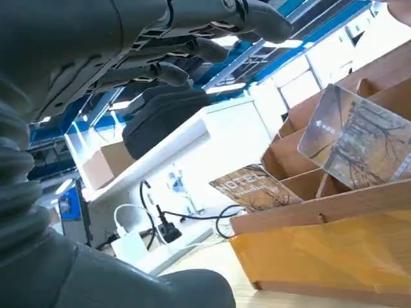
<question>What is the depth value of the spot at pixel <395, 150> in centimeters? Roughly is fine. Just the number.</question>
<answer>15</answer>
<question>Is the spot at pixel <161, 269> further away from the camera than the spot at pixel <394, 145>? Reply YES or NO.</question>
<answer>YES.</answer>
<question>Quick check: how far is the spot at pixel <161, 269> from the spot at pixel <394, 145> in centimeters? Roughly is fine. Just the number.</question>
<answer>37</answer>
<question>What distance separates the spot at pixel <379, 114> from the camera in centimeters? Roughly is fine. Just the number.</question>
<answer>15</answer>
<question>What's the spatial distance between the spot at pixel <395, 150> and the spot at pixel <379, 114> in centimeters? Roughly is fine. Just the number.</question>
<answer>2</answer>
